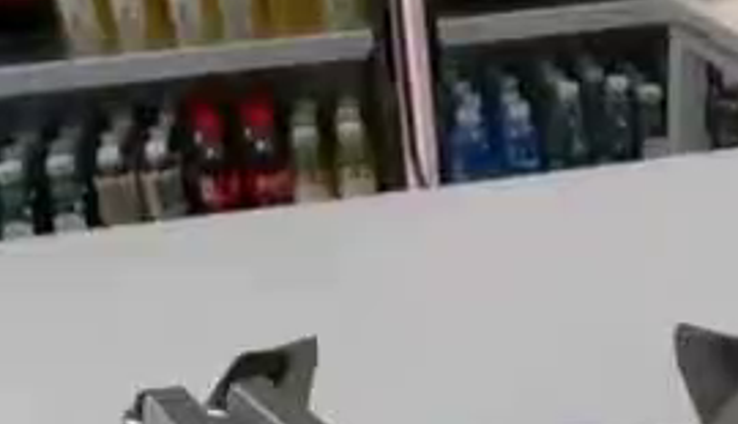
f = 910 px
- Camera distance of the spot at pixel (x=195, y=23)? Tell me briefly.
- The estimated depth of the spot at pixel (x=195, y=23) from the camera is 132.2cm.
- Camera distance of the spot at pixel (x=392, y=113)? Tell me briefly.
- The estimated depth of the spot at pixel (x=392, y=113) from the camera is 128.5cm.
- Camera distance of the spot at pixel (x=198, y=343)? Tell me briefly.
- The estimated depth of the spot at pixel (x=198, y=343) from the camera is 48.5cm.
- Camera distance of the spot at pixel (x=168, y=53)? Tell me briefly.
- The estimated depth of the spot at pixel (x=168, y=53) from the camera is 131.0cm.
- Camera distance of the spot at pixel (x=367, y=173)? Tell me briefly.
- The estimated depth of the spot at pixel (x=367, y=173) from the camera is 142.2cm.
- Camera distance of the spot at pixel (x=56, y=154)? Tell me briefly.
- The estimated depth of the spot at pixel (x=56, y=154) from the camera is 142.9cm.
